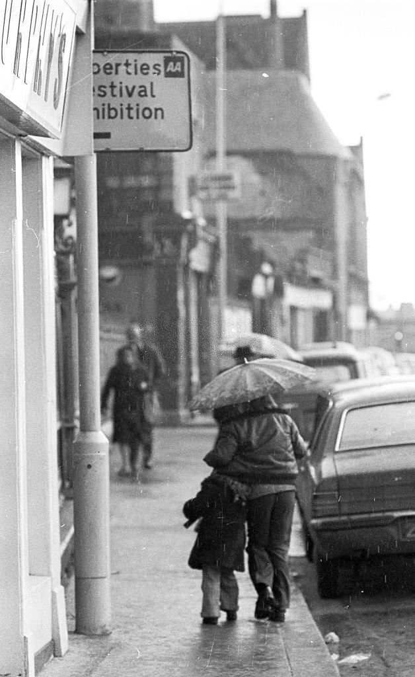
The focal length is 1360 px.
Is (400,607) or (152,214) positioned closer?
(400,607)

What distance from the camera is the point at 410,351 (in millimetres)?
73312

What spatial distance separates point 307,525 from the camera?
967 centimetres

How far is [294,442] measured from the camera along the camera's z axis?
8344 mm

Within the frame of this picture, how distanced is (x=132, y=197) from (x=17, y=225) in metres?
26.6

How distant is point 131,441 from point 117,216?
621 inches

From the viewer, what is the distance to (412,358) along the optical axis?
3111 cm

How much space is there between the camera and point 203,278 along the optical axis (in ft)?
122

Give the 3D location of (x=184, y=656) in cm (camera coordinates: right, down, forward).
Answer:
(-12, 170, 728)

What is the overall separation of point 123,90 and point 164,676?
3464mm

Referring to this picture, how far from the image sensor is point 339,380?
17844 millimetres

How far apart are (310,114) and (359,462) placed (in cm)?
6044

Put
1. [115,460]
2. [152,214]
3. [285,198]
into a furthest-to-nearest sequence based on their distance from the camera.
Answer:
[285,198]
[152,214]
[115,460]

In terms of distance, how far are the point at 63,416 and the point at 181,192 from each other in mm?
21436

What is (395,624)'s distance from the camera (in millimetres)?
8438

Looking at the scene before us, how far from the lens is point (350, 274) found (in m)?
79.5

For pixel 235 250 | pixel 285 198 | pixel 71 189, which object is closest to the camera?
pixel 71 189

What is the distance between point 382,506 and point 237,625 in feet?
4.16

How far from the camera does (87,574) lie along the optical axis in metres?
7.78

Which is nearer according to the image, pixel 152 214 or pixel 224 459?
pixel 224 459

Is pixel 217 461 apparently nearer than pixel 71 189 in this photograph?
Yes

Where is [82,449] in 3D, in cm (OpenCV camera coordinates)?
(-72, 64, 782)

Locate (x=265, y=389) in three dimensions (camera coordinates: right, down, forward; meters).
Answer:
(0.35, 0.30, 8.18)
